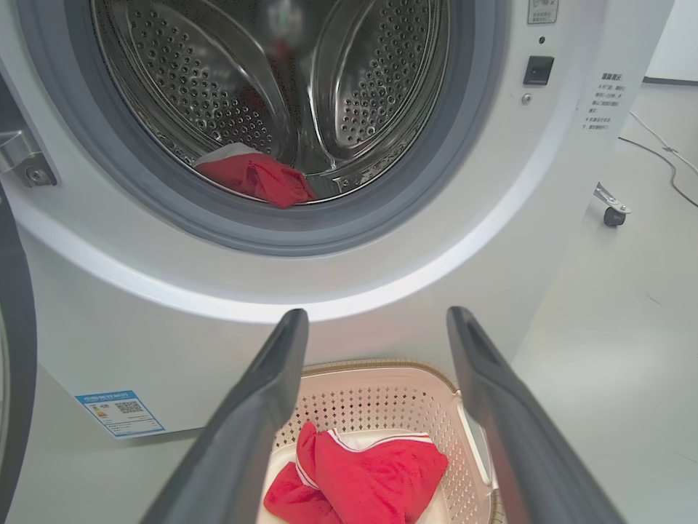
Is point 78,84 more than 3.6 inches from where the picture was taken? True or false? true
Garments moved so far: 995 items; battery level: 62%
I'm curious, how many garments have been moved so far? So far, 995 garments have been moved.
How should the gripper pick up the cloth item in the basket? Pinch a raised fold of the fabric and lift it gently so it doesn't snag on the basket.
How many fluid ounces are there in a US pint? A US pint contains 16 US fluid ounces.
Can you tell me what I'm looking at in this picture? A gripper's two dark fingers reach toward an open front-loading washing machine with red fabric in its drum, while a pale basket holding a red garment with white trim sits below.
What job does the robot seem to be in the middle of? It seems to be moving laundry between the basket and the washing machine.
